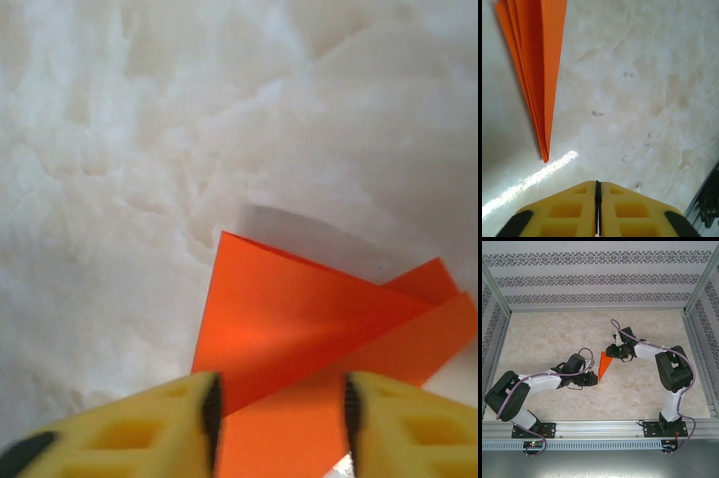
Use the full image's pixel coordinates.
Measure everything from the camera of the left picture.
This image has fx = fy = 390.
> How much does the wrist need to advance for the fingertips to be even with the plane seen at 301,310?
1.1 in
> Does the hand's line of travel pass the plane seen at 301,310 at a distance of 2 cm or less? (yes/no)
yes
